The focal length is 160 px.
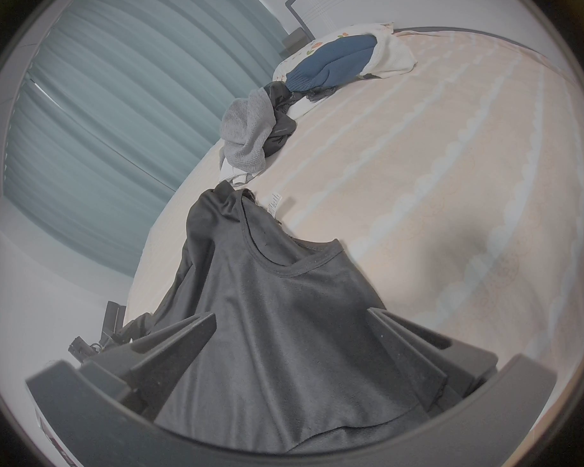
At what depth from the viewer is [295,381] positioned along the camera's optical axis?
10.0 centimetres

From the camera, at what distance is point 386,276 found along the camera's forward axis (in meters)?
0.112

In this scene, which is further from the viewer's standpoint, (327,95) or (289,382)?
(327,95)

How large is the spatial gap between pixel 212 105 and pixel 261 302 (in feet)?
4.899

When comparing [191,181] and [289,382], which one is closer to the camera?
[289,382]

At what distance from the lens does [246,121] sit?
28.9cm

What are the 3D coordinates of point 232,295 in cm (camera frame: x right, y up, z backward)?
(-7.3, -7.6, -18.8)

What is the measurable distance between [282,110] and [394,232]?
1.192ft

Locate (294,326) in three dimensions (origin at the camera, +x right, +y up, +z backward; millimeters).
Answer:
(3, -76, -123)

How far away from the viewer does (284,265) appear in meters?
0.162

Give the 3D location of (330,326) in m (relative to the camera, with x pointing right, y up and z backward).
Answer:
(0.028, -0.067, -0.109)

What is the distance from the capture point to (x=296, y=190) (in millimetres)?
216

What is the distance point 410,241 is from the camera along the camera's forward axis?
0.112 m

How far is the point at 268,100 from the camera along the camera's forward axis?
0.942 ft

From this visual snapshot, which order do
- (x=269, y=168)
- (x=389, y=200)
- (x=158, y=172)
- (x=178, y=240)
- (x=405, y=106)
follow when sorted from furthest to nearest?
1. (x=158, y=172)
2. (x=178, y=240)
3. (x=269, y=168)
4. (x=405, y=106)
5. (x=389, y=200)

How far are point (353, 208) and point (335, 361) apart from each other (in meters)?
0.130

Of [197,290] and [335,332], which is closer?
[335,332]

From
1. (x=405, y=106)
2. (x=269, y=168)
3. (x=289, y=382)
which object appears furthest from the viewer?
(x=269, y=168)

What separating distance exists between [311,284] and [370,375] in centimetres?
8.5

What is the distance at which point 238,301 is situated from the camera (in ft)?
0.582

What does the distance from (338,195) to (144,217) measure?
196.8cm

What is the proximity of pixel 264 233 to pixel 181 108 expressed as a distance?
4.813 ft

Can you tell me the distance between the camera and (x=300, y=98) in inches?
13.01
